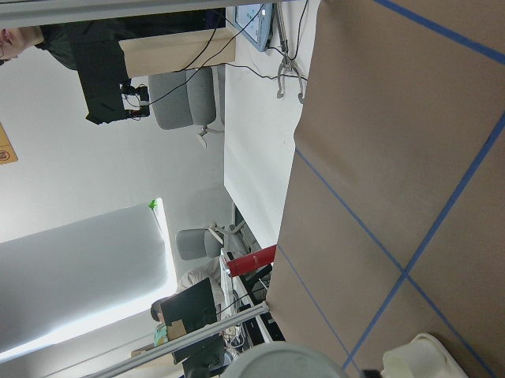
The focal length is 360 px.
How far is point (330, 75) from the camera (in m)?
0.72
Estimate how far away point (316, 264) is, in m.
1.00
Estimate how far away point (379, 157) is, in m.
0.66
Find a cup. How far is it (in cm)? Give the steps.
Pixel: (418, 358)
Edges: (383, 358), (444, 358)
Size in pixels = 444 − 383 = 61 px
Real size ≈ 10.2 cm
Distance = focal length × real size ÷ size in pixels = 360 × 10.2 ÷ 61 = 60.2 cm
